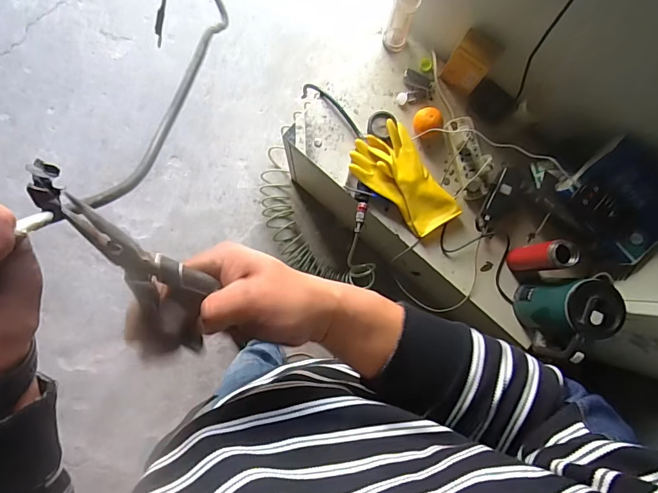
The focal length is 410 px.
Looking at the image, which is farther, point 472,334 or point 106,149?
point 106,149

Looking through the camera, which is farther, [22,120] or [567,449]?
[22,120]

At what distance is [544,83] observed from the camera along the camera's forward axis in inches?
32.09

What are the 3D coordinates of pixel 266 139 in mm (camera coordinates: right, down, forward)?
(-191, -325, 1249)

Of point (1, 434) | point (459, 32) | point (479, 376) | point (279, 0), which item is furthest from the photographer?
point (279, 0)

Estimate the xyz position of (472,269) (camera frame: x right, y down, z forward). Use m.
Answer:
(0.302, 0.049, 0.867)

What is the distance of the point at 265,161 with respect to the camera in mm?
1242

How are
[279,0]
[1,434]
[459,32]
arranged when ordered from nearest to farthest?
[1,434] → [459,32] → [279,0]

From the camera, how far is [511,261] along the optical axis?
84.0 centimetres

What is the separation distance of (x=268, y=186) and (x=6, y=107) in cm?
79.6

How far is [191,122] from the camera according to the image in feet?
4.11

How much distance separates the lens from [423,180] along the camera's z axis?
892 millimetres

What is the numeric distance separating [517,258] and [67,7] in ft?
4.75

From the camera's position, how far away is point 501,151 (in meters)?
0.86

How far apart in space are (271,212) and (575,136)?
778mm

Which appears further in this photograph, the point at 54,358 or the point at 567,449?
the point at 54,358

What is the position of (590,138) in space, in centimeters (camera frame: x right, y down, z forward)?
(49.0, -20.2, 76.9)

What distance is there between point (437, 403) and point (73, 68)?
4.599 feet

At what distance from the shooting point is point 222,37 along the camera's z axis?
1246 millimetres

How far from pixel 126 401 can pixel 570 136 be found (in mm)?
1277

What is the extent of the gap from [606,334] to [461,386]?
0.47m

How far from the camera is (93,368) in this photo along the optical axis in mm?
1238

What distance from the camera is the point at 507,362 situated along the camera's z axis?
0.34 metres
